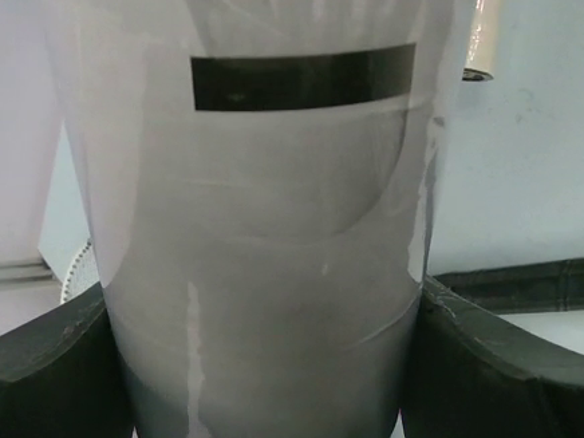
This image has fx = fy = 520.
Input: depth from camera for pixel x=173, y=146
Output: 0.069 m
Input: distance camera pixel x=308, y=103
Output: 0.066 m
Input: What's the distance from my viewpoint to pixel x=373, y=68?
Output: 0.067 m
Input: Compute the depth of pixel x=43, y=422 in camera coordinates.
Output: 0.073 m
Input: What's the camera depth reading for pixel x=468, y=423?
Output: 0.084 m
